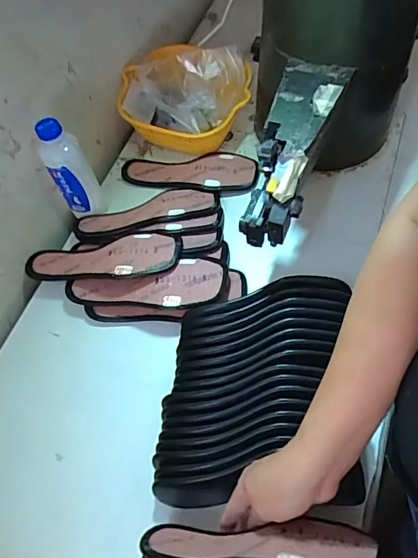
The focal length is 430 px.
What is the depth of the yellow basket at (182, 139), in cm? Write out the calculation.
Edge pixels: (117, 99), (251, 99)
True size ≈ 22.0 cm
Apparent size = 251 - 117 = 134 px
Distance from the camera = focal length × true size / apparent size = 430 × 22.0 / 134 = 70.6 cm
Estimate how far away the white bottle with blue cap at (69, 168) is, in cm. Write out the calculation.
Edge pixels: (42, 118), (92, 214)
True size ≈ 15.3 cm
Apparent size = √((92 - 42)² + (214 - 118)²) = 108 px
Distance from the camera = focal length × true size / apparent size = 430 × 15.3 / 108 = 60.9 cm
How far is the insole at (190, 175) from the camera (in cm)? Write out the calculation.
Edge pixels: (122, 165), (258, 178)
True size ≈ 22.1 cm
Apparent size = √((258 - 122)² + (178 - 165)²) = 137 px
Distance from the camera = focal length × true size / apparent size = 430 × 22.1 / 137 = 69.4 cm
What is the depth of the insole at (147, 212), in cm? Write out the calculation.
Edge pixels: (73, 231), (218, 196)
True size ≈ 22.8 cm
Apparent size = √((218 - 73)² + (231 - 196)²) = 149 px
Distance from the camera = focal length × true size / apparent size = 430 × 22.8 / 149 = 65.8 cm
